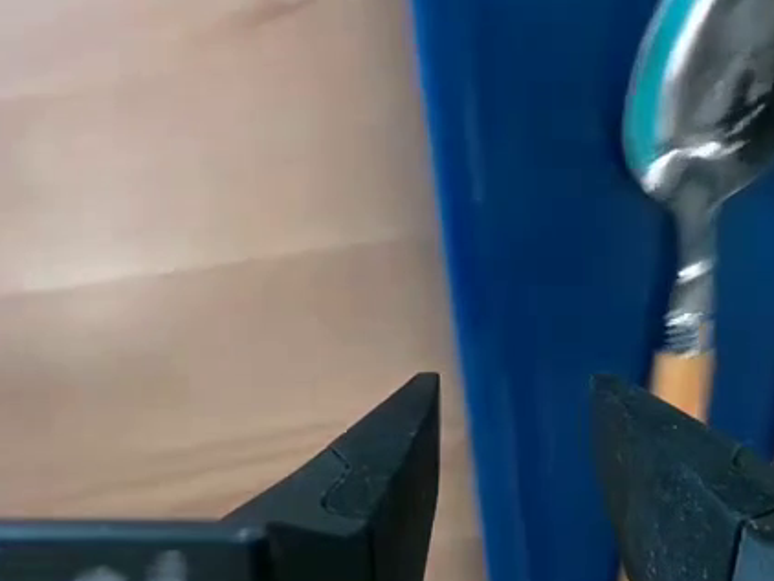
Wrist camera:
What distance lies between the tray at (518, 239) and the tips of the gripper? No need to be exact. 5 cm
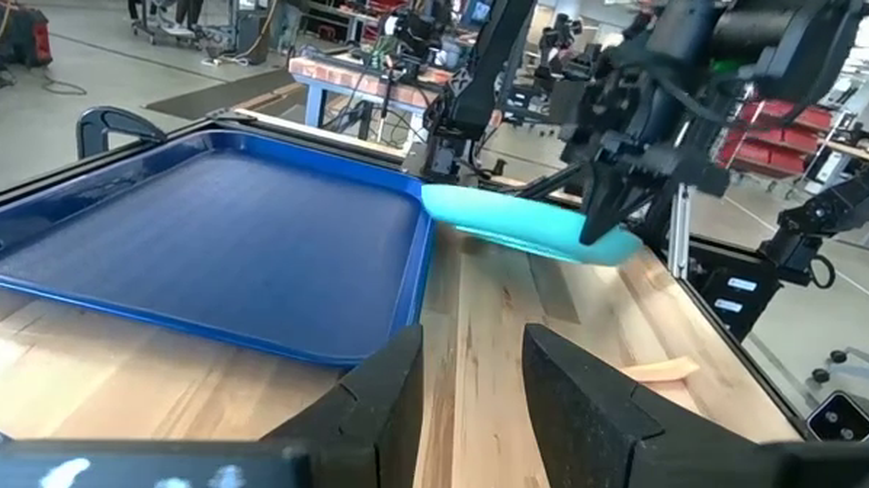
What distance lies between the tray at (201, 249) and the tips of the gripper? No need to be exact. 41 cm
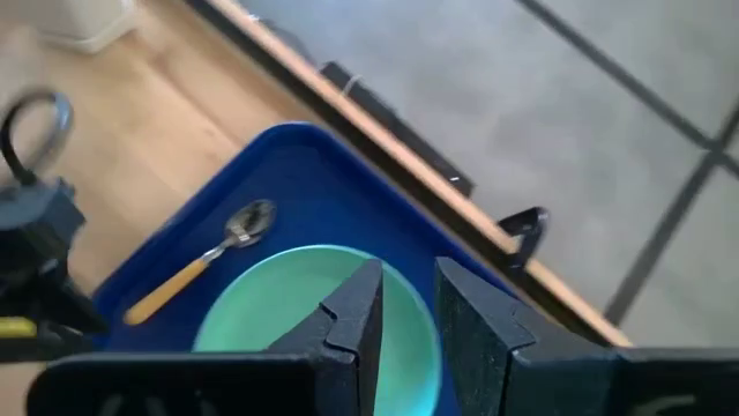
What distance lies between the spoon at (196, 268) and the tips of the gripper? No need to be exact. 38 cm
